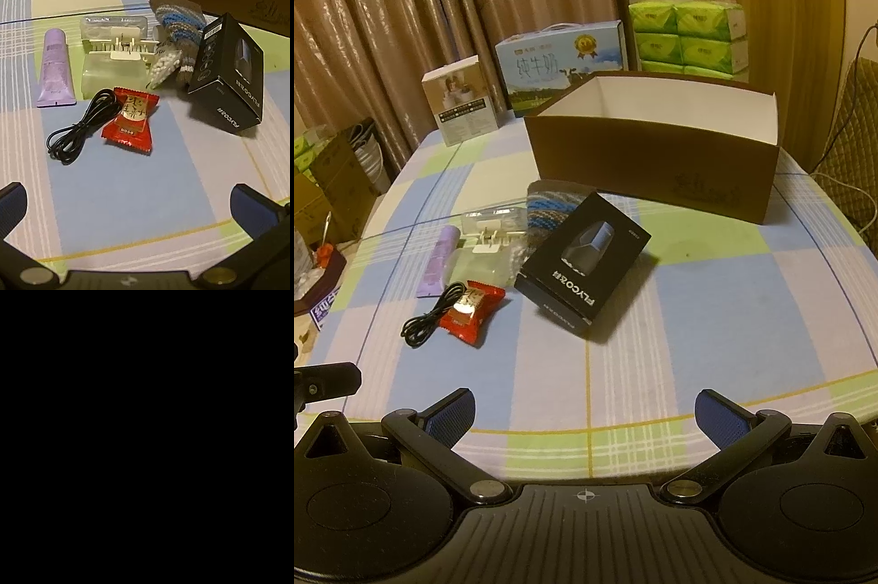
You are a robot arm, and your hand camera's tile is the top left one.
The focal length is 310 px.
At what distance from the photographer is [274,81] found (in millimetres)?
409

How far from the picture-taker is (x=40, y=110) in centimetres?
33.4

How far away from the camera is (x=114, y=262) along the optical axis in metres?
0.26

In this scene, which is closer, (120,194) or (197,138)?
(120,194)

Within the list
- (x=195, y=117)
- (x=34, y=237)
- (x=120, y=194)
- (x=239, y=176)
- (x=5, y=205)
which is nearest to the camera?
(x=5, y=205)

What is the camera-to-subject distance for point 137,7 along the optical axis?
0.46 meters

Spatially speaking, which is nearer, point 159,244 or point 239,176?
point 159,244

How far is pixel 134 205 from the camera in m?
0.29

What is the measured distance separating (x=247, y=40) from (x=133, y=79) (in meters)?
0.15

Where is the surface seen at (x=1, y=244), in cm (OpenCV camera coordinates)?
(-3.7, 2.7, 7.2)

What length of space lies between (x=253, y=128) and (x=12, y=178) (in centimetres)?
27.3

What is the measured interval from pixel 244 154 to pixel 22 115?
250mm

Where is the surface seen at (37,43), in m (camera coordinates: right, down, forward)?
(-0.146, -0.137, 0.392)

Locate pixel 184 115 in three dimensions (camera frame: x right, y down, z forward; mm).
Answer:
(45, -34, 355)

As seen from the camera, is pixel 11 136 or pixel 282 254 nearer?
pixel 282 254

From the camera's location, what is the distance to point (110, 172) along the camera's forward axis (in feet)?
1.00

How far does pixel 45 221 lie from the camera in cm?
27.0

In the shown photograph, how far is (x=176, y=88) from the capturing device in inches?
14.74

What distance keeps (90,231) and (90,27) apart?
234 mm

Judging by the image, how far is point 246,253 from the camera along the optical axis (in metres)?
0.07

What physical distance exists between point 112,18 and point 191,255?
280mm

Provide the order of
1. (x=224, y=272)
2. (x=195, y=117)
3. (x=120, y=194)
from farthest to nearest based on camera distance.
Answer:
(x=195, y=117), (x=120, y=194), (x=224, y=272)

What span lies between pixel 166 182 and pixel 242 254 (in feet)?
0.77
